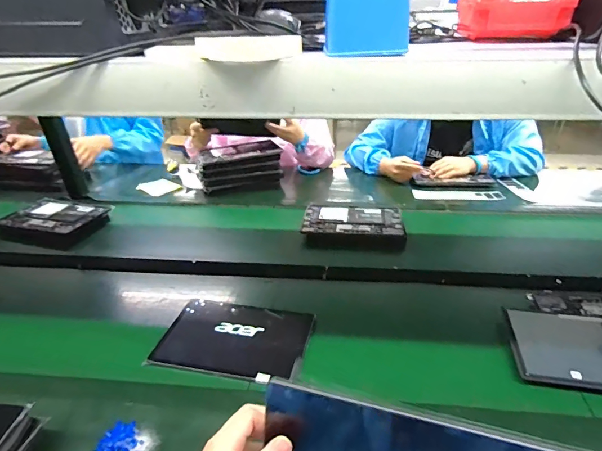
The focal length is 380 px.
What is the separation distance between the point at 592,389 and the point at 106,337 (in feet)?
2.664

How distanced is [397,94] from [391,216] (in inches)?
27.42

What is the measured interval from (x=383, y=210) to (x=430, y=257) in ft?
0.614

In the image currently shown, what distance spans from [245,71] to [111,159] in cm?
145.0

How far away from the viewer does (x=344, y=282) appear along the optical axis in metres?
0.817

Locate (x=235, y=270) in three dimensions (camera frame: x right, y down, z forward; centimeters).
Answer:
(-14.7, 10.4, 87.1)

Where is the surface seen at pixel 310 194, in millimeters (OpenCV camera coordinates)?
(35, -106, 1399)

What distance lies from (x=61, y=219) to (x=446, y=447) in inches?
43.76

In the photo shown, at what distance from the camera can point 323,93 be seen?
0.352 m

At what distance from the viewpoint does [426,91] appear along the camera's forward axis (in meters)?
0.349

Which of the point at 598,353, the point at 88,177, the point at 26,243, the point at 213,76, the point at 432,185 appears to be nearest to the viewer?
the point at 213,76

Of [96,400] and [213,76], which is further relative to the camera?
[96,400]

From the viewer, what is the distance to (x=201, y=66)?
1.164ft

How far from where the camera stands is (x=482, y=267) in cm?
93.0

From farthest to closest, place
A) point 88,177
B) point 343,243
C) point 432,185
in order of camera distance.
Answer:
point 88,177 > point 432,185 > point 343,243

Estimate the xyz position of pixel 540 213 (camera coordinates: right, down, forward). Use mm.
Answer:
(693, -30, 1095)

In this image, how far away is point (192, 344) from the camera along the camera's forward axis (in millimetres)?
665

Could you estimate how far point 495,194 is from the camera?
116.8 cm

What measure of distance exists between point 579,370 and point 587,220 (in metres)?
0.699

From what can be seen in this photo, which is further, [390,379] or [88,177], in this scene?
[88,177]

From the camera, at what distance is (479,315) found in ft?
2.325

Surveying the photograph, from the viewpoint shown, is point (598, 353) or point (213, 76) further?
point (598, 353)

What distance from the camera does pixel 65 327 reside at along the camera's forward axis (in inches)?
28.97
